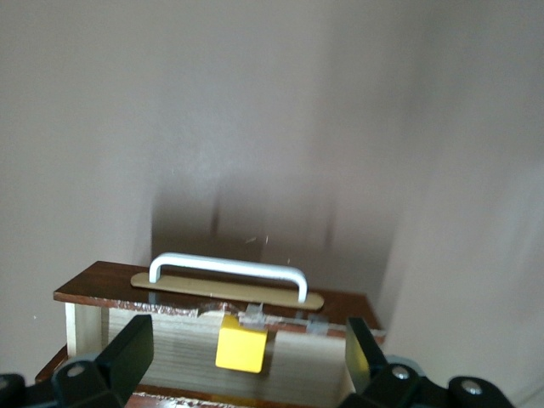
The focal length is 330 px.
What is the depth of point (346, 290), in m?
0.517
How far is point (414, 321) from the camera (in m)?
0.527
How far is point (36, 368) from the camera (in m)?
0.593
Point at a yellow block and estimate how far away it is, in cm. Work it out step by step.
Position in the image: (240, 344)
Opposite edges: (219, 340), (265, 347)
Span in pixels = √((265 - 219)² + (347 - 340)²) = 47 px
Physical span ≈ 5.0 cm
Depth = focal length · physical span / span in pixels = 330 · 5.0 / 47 = 35.1 cm
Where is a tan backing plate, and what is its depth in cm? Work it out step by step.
Position in the image: (250, 293)
Opposite edges: (132, 278), (323, 302)
Span in pixels = √((323 - 132)² + (302 - 278)²) = 193 px
Physical span ≈ 20.7 cm
Depth = focal length · physical span / span in pixels = 330 · 20.7 / 193 = 35.4 cm
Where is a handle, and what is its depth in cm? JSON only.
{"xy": [253, 269], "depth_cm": 34.5}
